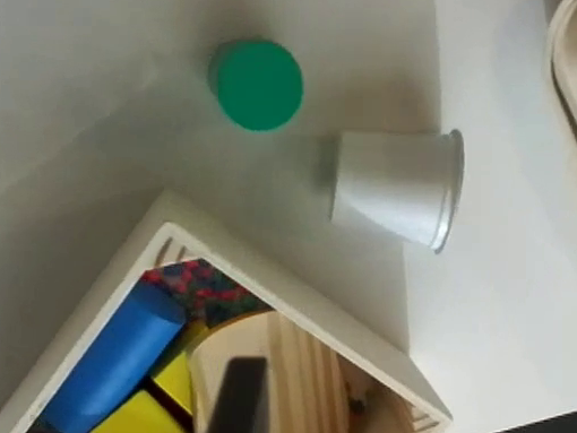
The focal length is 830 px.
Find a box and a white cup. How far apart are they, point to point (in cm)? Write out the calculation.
Box: at (292, 306), depth ~ 29.0 cm
White cup: at (401, 183), depth ~ 30.5 cm
Offset in the image plane ~ 6.0 cm
Depth offset = 30.5 - 29.0 = 1.5 cm
Distance = sqrt(offset in the image plane**2 + depth offset**2) = sqrt(6.0**2 + 1.5**2) = 6.2 cm
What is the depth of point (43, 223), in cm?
32.5
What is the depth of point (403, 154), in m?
0.307
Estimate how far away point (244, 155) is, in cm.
33.2
